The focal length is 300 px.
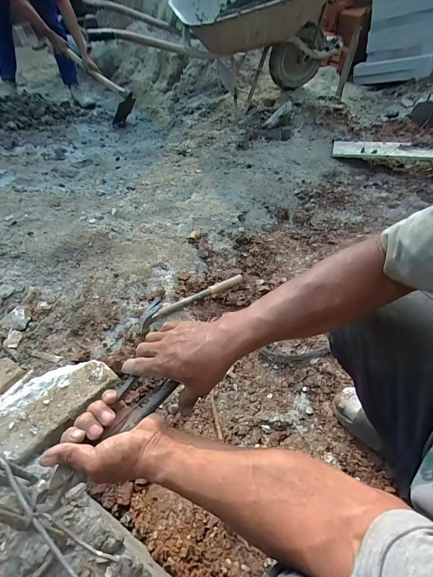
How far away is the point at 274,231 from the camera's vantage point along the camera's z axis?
1124 millimetres

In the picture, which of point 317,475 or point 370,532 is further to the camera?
point 317,475

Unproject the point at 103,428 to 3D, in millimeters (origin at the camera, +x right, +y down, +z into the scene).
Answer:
(-130, 161, 346)

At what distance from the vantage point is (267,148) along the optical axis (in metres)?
1.478

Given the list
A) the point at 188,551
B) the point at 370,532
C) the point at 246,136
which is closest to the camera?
the point at 370,532

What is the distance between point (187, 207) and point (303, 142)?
789 millimetres

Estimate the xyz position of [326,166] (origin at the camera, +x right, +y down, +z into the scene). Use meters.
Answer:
(0.508, -0.562, 1.389)

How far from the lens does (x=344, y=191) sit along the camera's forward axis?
1.287 meters

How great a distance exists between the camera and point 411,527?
0.696 feet

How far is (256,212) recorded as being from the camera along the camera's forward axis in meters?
1.165

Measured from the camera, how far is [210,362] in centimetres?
33.9

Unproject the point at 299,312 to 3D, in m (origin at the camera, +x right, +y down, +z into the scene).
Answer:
(0.093, 0.027, 0.337)

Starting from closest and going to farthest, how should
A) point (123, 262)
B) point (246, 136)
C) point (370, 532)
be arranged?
point (370, 532), point (123, 262), point (246, 136)

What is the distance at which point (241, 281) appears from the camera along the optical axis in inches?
37.00

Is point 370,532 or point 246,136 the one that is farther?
point 246,136

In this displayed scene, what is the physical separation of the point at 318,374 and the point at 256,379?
0.148 meters

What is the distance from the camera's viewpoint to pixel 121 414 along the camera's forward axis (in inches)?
14.58

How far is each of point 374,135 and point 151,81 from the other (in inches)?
69.43

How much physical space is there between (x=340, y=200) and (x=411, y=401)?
1021 millimetres

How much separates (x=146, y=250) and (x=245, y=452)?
799 millimetres

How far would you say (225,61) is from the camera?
6.039 ft

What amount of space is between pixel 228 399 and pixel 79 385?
12.27 inches

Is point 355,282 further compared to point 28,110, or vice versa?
point 28,110
